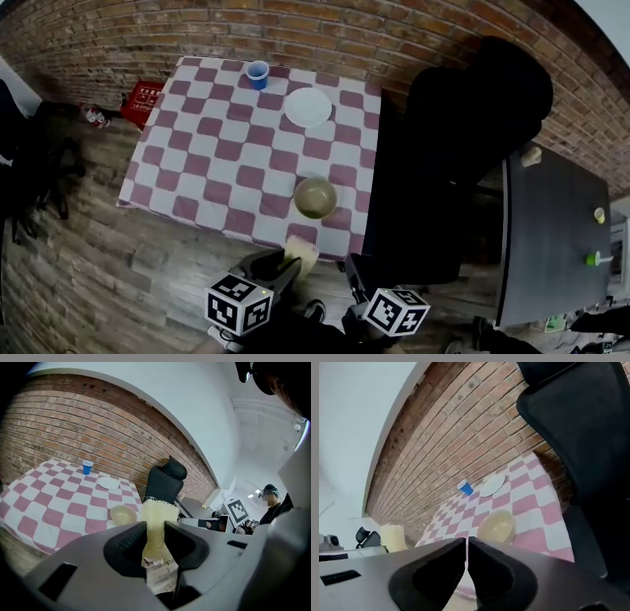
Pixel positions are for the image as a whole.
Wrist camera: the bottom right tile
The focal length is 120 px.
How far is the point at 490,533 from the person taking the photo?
13.62 inches

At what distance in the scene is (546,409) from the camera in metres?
0.372

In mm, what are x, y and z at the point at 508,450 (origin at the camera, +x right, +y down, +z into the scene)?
(191, -202, 651)

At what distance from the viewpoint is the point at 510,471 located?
59.9 centimetres

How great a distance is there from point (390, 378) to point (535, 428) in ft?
2.478

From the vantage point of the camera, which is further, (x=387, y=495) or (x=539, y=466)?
(x=387, y=495)

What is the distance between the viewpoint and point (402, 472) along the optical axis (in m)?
0.984

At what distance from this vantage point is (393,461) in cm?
93.6

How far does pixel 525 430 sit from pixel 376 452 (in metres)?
1.076

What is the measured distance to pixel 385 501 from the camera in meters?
1.406

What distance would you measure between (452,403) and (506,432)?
0.336 meters

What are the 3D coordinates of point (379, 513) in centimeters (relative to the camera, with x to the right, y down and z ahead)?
(-168.5, 51.0, 178.4)

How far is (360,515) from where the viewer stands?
1926 mm

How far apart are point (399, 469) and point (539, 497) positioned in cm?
109.3

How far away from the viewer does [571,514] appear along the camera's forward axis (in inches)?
13.43

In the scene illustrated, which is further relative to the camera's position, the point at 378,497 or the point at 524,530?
the point at 378,497

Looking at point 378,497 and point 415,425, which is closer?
point 415,425
